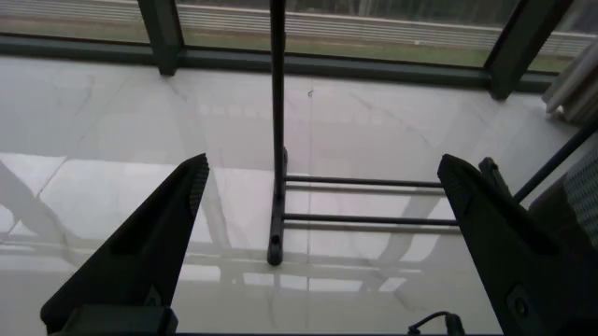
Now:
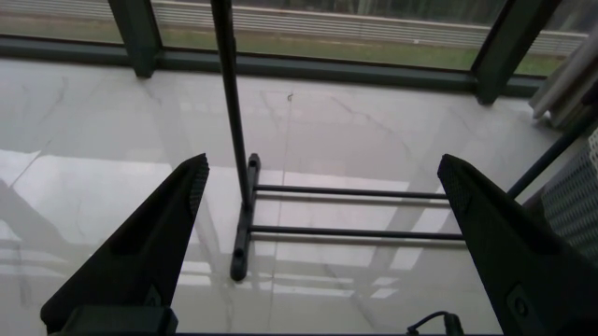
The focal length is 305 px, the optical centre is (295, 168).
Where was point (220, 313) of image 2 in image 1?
[261, 295]
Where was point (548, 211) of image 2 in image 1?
[572, 196]
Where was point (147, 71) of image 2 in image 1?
[170, 69]
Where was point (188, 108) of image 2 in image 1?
[212, 105]
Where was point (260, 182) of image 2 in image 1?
[288, 173]
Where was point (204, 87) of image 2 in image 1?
[225, 84]
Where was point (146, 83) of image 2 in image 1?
[170, 81]
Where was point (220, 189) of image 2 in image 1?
[252, 180]
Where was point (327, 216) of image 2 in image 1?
[355, 205]
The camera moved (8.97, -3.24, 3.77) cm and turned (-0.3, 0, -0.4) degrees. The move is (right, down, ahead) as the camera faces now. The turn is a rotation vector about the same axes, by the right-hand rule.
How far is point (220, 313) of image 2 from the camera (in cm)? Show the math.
In image 1: (261, 295)
Lens distortion: small
Without the rotation = (261, 295) rotated by (0.3, 0, 0.4) degrees = (260, 293)
Disparity in x = 260 - 220 = 40 px
Pixels from centre = 260 - 295 = -35 px
Depth = (focal length * move right - pixels from centre * move ahead) / disparity = (305 * 8.97 - (-35) * 3.77) / 40 = (2735.85 - (-131.95)) / 40 = 2867.8 / 40 = 71.7 cm
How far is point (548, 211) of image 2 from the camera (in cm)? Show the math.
In image 1: (572, 196)
Lens distortion: small
Without the rotation = (572, 196) rotated by (0.3, 0, 0.4) degrees = (572, 196)
Disparity in x = 572 - 548 = 24 px
Pixels from centre = 572 - 295 = 277 px
Depth = (focal length * move right - pixels from centre * move ahead) / disparity = (305 * 8.97 - 277 * 3.77) / 24 = (2735.85 - 1044.29) / 24 = 1691.56 / 24 = 70.5 cm
